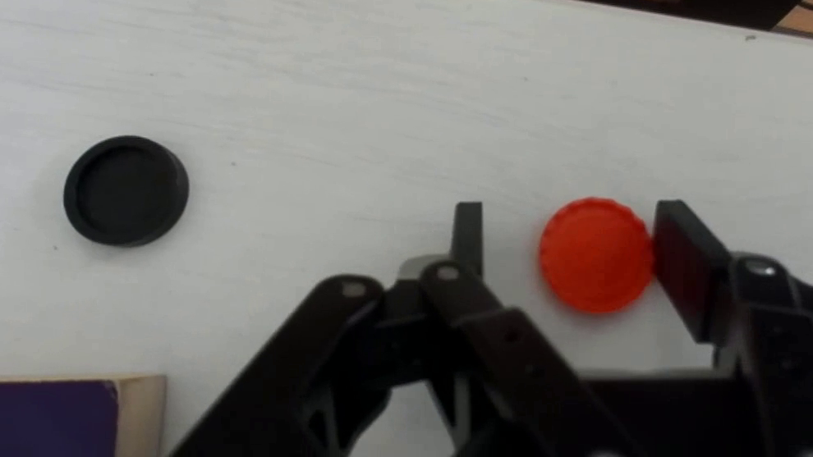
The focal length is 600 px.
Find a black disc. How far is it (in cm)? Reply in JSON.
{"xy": [126, 190], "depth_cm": 17.0}
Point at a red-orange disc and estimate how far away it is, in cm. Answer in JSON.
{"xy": [595, 256], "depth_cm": 16.8}
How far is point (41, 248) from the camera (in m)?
0.171
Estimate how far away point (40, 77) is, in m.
0.184
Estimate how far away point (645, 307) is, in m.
0.169
